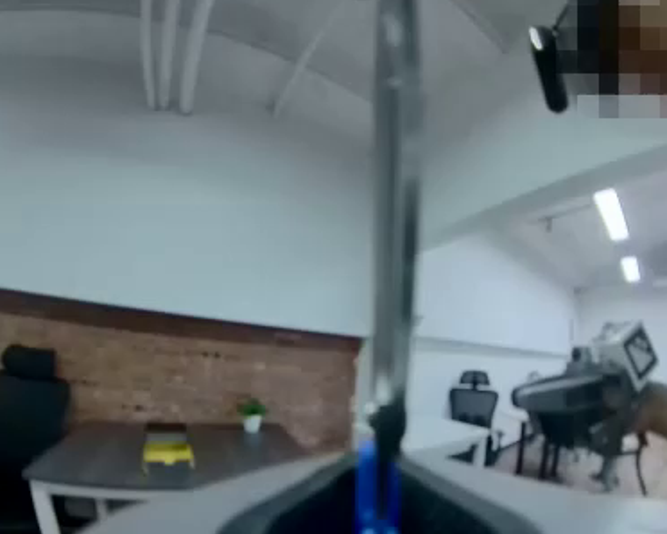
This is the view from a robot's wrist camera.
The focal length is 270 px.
Out of the spot at (311, 190) and the spot at (558, 289), which one is the farther away?

The spot at (558, 289).

Along the viewing direction, how far away is the spot at (149, 241) (feet)?

4.7 feet.

What's the z-distance of the spot at (431, 217) from the camera (feet)?

5.7 feet.

what is distance of the spot at (520, 371) to the camera
[feet]

10.2 feet.

what depth is the spot at (165, 416) at
[feet]

4.3 feet.

